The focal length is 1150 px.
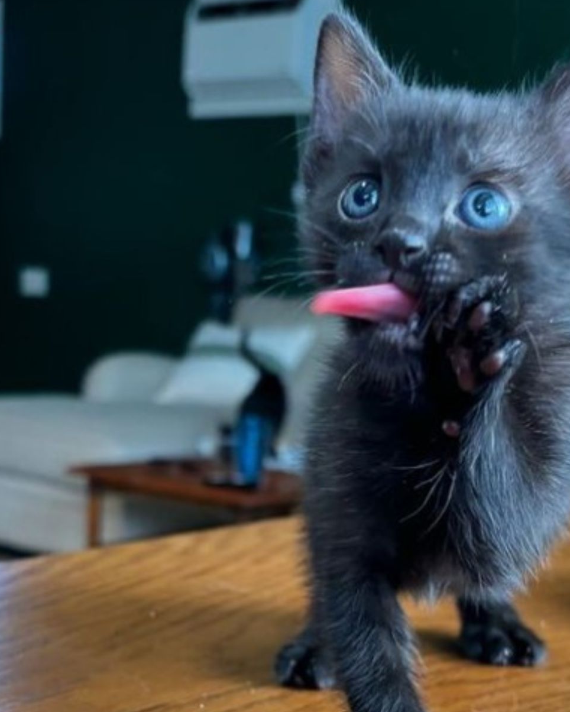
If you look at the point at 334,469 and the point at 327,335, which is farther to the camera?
the point at 327,335

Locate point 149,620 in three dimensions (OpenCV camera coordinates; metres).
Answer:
(-0.09, 0.17, 0.74)

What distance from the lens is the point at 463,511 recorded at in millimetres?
478

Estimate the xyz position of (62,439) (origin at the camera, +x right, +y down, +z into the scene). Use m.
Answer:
(-0.57, 0.21, 2.95)

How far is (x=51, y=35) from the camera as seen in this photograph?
498cm

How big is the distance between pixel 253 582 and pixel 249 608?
0.07 meters

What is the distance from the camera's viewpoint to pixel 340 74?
52 cm

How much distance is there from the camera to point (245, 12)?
4.14 metres

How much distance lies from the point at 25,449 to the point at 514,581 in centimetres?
257

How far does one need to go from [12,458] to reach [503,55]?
8.49 feet

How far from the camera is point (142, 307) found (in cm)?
473

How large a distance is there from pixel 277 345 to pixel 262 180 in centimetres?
102

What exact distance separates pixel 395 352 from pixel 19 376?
475cm

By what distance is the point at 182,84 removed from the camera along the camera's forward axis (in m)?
4.60

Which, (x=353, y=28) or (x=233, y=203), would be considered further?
(x=233, y=203)

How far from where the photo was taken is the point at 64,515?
294 cm

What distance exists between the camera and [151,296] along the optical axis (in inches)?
185

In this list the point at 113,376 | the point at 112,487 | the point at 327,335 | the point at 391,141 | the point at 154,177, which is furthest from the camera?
the point at 154,177

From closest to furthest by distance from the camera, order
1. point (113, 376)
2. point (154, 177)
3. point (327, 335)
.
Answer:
point (327, 335) → point (113, 376) → point (154, 177)

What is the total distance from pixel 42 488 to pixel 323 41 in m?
2.58

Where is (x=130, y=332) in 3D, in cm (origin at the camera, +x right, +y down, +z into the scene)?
(-64, -10, 476)

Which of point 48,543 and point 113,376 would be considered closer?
point 48,543

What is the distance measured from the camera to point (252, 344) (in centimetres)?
348
